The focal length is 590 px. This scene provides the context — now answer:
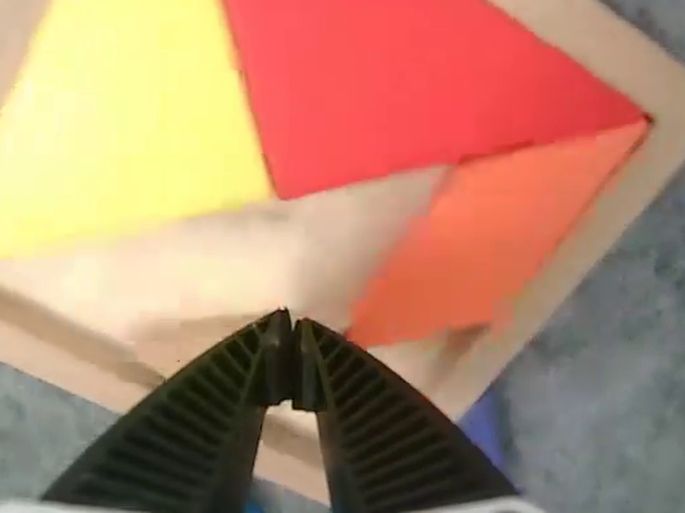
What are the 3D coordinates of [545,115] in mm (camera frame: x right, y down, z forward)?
(37, -26, 109)

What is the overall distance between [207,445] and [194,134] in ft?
0.180

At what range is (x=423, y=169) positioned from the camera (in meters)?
0.117

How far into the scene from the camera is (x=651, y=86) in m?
0.108

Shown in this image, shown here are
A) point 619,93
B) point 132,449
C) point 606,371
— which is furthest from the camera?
point 606,371

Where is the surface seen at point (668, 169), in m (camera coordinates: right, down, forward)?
(0.062, -0.017, 0.115)

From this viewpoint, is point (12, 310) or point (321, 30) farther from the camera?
point (12, 310)

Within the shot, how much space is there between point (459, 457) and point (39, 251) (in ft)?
0.302

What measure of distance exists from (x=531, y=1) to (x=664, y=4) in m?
0.029

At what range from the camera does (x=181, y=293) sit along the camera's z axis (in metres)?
0.129

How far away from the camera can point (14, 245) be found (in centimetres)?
11.8

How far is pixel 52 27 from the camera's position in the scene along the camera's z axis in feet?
0.326

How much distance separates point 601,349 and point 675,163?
0.047 meters

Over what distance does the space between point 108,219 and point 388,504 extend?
0.075 meters

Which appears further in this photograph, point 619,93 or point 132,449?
point 619,93

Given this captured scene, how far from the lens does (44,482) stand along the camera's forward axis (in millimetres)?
154

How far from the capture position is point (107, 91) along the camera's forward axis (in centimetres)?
10.5

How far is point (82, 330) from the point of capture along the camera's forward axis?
0.434ft

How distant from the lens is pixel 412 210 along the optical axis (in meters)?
0.122

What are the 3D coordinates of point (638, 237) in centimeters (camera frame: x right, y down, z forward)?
(6.3, -0.4, 12.9)

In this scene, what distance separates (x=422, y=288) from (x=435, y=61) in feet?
0.149

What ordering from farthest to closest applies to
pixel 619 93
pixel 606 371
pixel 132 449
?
pixel 606 371 > pixel 619 93 > pixel 132 449

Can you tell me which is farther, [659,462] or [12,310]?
[659,462]
